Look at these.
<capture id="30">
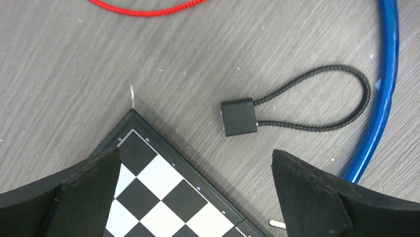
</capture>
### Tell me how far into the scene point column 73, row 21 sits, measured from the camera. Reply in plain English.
About 26.6 cm.

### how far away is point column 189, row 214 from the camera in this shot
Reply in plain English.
Its depth is about 26.7 cm.

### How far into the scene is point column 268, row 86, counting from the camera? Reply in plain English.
The depth is 25.8 cm.

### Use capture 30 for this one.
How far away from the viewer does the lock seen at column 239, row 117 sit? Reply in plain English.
About 24.7 cm from the camera.

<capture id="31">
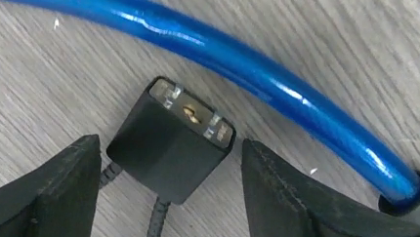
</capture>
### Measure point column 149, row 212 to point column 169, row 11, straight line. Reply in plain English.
They're about 8.8 cm apart.

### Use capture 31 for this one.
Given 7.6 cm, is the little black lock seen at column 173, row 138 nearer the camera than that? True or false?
False

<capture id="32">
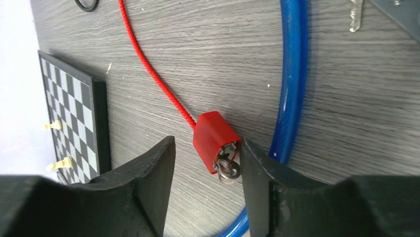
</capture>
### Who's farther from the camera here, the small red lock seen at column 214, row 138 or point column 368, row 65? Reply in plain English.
I'd go with the small red lock seen at column 214, row 138.

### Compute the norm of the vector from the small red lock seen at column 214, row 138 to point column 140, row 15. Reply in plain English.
Estimated: 15.6 cm.

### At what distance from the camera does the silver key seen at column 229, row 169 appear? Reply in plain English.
It's roughly 13.8 cm from the lens.

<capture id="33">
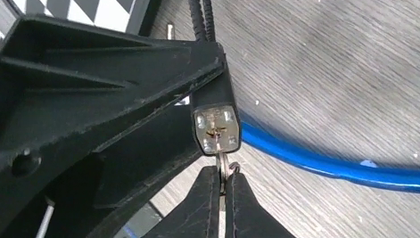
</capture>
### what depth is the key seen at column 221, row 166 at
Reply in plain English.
Estimated at 14.4 cm.

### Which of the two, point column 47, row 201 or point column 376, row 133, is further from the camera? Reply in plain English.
Looks like point column 376, row 133.

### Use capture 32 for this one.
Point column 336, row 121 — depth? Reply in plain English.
11.0 cm from the camera.

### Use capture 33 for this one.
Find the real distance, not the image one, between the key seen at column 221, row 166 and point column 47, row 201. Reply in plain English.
About 8.0 cm, straight-line.

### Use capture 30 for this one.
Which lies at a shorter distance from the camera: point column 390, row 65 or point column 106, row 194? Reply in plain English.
Point column 106, row 194 is closer to the camera.

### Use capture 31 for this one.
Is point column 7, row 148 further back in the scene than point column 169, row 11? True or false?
True

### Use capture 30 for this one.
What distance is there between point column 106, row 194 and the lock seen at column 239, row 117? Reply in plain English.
Roughly 15.1 cm.

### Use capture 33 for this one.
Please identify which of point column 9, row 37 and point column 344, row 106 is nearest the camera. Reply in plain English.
Looks like point column 9, row 37.

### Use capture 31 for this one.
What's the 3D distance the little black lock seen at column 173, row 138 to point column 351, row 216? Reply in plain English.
About 7.2 cm apart.

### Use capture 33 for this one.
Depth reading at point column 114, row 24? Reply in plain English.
Looks like 31.1 cm.

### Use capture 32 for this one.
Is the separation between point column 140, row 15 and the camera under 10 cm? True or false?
False

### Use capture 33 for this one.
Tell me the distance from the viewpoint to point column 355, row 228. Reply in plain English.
Estimated at 23.5 cm.

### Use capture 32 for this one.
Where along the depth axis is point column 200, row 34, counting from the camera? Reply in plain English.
Somewhere near 16.3 cm.

